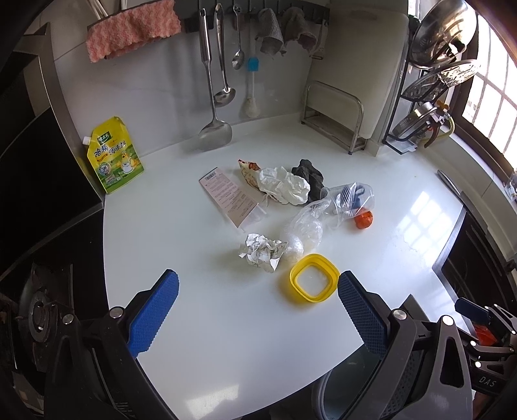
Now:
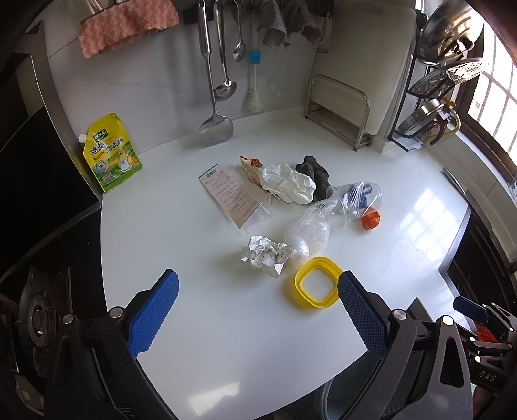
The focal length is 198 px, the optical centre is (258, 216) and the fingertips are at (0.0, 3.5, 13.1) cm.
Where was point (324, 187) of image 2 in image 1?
[318, 188]
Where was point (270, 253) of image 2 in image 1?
[266, 250]
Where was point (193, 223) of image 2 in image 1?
[193, 222]
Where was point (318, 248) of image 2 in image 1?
[312, 245]
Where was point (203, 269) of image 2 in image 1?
[202, 267]
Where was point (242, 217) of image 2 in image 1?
[240, 217]
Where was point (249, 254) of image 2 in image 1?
[246, 249]
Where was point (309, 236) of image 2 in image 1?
[303, 234]
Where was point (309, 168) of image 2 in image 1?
[303, 171]
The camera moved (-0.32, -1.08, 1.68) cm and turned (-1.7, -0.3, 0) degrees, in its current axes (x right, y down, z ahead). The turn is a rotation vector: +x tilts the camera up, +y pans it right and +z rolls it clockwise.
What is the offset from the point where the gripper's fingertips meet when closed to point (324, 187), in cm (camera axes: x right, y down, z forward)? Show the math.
In image 1: (318, 188)
Lens distortion: small
Without the rotation = (318, 188) rotated by (1.7, 0.3, 0) degrees = (319, 182)
Disparity in x = 319 − 324 = -5 px, too small to triangulate
Depth by eye ≈ 34.7 cm
Right of the camera ≈ 12.2 cm
Down from the camera ≈ -5.2 cm
From the fingertips = (right, down, depth) − fingertips = (12.2, -5.2, 34.7) − (0.0, 3.5, 13.1) = (12.2, -8.7, 21.6) cm
Would closing now pinch that exact spot? no
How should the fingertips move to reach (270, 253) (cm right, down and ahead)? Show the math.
In image 1: (266, 250)
Lens distortion: small
Without the rotation = (266, 250) rotated by (1.7, 0.3, 0) degrees = (267, 244)
Disparity in y = 244 − 253 = -9 px, too small to triangulate
Depth by eye ≈ 26.5 cm
Right of the camera = (x − centre x) × depth / focal length = (270 − 258) × 26.5 / 198 = 1.6 cm
Down from the camera = (y − centre y) × depth / focal length = (253 − 216) × 26.5 / 198 = 5.0 cm
From the fingertips = (right, down, depth) − fingertips = (1.6, 5.0, 26.5) − (0.0, 3.5, 13.1) = (1.6, 1.5, 13.4) cm
Would closing now pinch that exact spot? no
